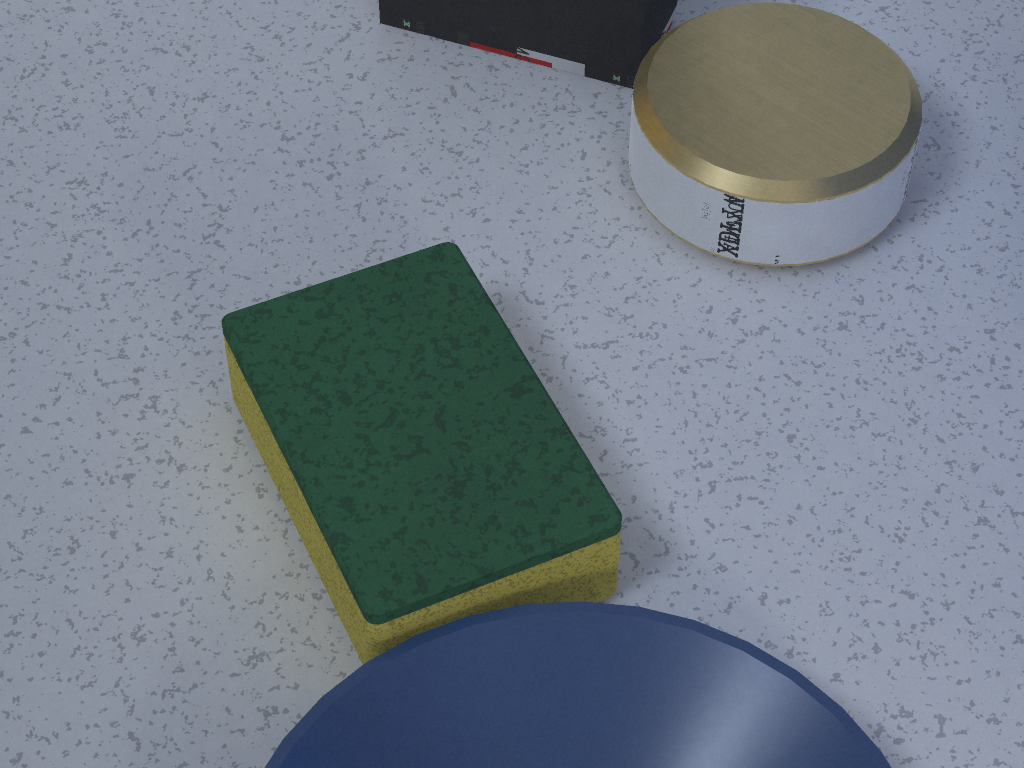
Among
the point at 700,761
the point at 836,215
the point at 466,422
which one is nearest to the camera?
the point at 700,761

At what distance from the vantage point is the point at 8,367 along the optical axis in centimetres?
59.4

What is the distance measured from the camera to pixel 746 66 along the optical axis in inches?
24.57

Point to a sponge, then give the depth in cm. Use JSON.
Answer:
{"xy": [418, 450], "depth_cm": 53.3}

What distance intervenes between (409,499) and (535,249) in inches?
4.99

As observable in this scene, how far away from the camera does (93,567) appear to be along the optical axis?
0.551 m

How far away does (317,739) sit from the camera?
0.494 metres

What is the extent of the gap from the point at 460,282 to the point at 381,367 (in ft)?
0.119

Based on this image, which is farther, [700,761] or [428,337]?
[428,337]

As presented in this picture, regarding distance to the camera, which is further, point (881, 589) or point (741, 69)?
point (741, 69)

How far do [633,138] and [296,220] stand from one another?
10.3 cm

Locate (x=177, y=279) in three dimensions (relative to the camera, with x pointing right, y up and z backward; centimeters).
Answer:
(-9.8, 3.0, -61.6)

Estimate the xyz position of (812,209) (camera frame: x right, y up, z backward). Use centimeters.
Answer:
(8.5, 4.9, -59.7)

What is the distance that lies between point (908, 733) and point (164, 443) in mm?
213

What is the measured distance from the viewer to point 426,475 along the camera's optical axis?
52.7 cm

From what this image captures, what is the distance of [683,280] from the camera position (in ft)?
2.023

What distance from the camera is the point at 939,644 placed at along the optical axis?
0.537 meters

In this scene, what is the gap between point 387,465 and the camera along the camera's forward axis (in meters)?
0.529
